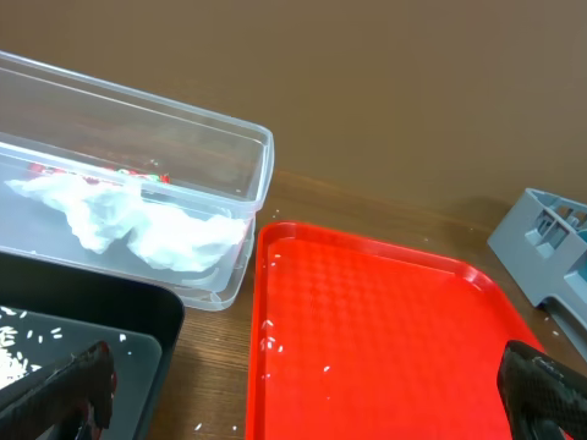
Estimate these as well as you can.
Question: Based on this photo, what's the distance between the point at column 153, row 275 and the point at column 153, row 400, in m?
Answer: roughly 0.116 metres

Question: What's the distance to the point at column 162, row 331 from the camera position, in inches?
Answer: roughly 11.2 inches

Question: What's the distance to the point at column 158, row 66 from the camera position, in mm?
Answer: roughly 548 millimetres

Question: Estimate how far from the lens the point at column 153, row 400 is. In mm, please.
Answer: roughly 229 millimetres

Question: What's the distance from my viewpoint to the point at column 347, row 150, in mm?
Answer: roughly 607 millimetres

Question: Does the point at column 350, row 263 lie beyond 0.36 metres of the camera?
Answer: yes

